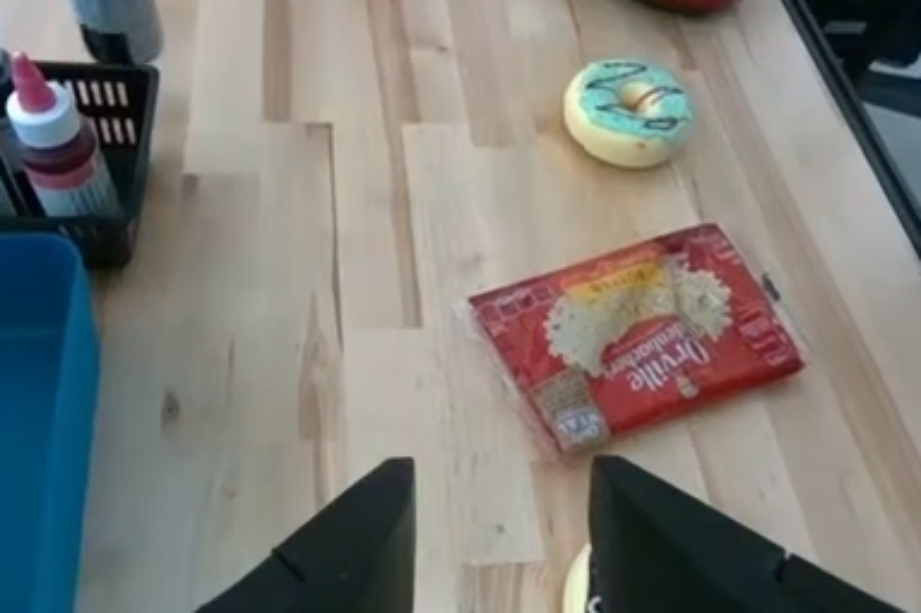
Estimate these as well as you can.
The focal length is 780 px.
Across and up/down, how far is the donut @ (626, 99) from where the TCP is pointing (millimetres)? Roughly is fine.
right by 109 mm, up by 36 mm

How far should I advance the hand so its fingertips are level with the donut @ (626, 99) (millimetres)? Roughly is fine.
approximately 421 mm

